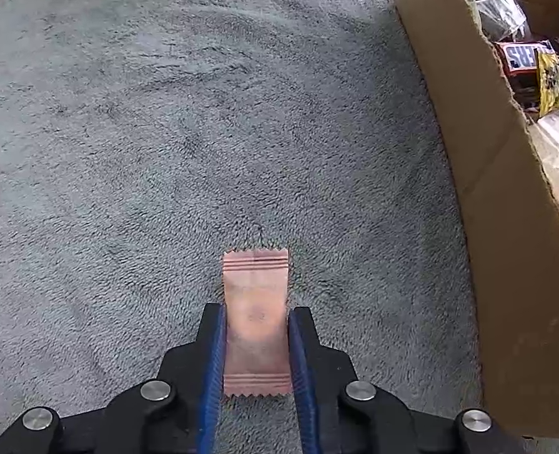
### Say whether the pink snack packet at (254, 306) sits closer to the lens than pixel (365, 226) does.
yes

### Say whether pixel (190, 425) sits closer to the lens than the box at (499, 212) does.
yes

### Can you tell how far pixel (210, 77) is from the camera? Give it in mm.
177 mm

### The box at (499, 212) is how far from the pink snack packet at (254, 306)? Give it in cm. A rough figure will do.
9 cm

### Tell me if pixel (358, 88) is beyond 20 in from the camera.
no

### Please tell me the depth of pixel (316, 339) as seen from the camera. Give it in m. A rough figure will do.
0.10 m

